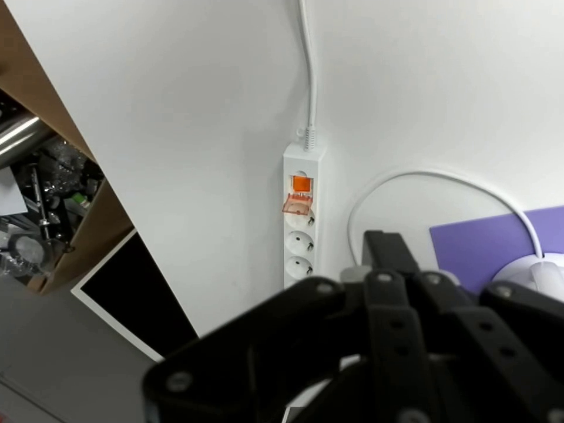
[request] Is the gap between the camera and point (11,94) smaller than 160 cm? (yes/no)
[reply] Yes.
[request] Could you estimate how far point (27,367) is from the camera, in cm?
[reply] Approx. 114.2 cm.
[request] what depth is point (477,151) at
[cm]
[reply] Approx. 48.3 cm.
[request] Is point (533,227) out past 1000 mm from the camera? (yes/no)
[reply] No.
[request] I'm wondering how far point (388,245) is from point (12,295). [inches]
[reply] Approx. 53.1 in.
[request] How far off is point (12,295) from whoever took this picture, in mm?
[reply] Approx. 1231 mm.
